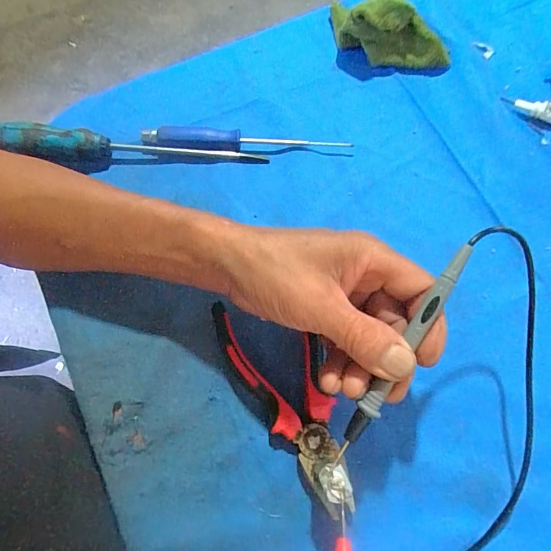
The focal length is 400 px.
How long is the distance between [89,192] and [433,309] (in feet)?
0.784

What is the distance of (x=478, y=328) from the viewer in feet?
1.057

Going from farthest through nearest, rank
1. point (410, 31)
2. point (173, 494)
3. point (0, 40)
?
point (0, 40), point (410, 31), point (173, 494)

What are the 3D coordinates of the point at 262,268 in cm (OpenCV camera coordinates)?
(-0.8, -0.5, 23.3)

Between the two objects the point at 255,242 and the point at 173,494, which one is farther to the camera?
the point at 173,494

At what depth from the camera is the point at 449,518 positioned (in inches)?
10.94

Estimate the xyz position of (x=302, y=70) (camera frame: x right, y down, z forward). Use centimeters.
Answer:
(2.7, -21.1, 39.9)

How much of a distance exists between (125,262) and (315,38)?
324mm

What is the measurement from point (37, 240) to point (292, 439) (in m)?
0.226

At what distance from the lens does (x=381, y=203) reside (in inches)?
14.16

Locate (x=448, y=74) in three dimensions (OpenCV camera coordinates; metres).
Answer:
(0.174, -0.203, 0.400)

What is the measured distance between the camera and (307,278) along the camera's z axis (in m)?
0.227

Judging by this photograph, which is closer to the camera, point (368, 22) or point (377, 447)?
point (377, 447)

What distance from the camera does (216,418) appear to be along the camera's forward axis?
0.958 feet

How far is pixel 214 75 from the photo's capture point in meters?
0.392

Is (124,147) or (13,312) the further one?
(13,312)

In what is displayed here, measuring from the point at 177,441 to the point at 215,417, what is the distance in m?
0.031

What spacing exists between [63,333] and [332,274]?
0.216 metres

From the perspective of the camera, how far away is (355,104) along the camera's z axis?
38.6cm

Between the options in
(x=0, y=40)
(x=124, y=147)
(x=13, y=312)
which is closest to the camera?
(x=124, y=147)

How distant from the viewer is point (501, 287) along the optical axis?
1.088ft

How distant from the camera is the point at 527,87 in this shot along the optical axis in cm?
40.3

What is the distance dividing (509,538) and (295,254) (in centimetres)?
22.8
